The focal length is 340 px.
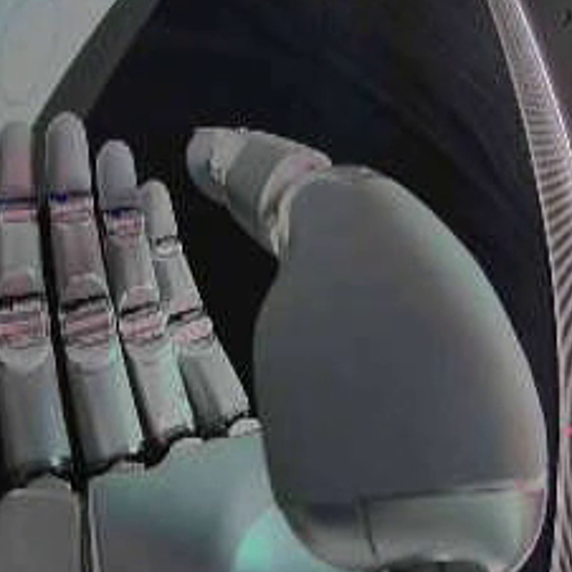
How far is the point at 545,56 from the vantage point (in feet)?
5.650

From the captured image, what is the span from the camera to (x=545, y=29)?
1.712 meters

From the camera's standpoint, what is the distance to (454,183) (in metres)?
1.232

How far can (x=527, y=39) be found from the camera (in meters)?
1.856

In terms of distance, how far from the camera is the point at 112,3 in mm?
238

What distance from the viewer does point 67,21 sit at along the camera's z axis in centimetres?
18.2

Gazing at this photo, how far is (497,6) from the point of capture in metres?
2.138

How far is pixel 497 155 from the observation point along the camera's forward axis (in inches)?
58.19

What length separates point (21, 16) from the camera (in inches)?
5.10

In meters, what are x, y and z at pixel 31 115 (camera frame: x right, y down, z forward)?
(-0.187, -0.096, 0.192)
